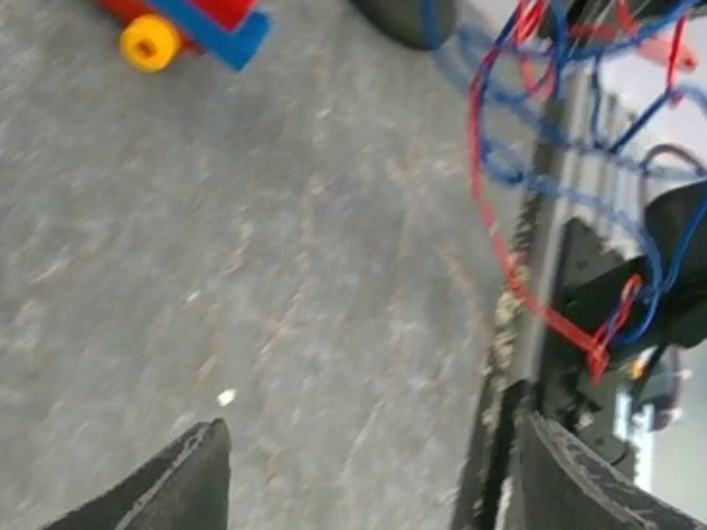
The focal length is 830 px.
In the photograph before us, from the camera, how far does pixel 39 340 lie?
37.0 centimetres

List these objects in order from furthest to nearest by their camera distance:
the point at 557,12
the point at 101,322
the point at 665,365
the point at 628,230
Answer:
the point at 628,230, the point at 665,365, the point at 101,322, the point at 557,12

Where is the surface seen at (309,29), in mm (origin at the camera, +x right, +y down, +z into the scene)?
(-30, -160, 583)

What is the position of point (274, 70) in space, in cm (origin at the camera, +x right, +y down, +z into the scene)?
(-5.0, -12.3, 54.4)

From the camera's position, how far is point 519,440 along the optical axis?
1.713 feet

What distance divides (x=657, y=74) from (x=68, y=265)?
2.024 feet

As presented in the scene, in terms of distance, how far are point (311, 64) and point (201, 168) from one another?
0.139 m

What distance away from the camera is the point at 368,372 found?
475mm

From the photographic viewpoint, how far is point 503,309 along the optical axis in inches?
22.71

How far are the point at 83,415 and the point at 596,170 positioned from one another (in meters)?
0.522

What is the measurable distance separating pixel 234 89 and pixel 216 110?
0.080 feet

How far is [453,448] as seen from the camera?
19.22 inches

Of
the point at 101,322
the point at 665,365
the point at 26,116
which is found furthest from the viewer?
the point at 665,365

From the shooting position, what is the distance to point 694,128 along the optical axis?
0.821 metres

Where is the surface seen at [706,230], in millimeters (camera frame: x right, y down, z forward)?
(219, -21, 510)

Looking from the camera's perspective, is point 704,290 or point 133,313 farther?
point 704,290

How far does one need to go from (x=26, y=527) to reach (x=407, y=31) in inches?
17.57

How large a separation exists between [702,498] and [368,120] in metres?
0.379

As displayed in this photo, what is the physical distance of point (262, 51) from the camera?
54.6cm

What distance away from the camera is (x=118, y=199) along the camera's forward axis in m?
0.428

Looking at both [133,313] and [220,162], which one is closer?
[133,313]

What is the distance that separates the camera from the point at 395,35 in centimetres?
63.3

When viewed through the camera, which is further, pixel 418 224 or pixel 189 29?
pixel 418 224
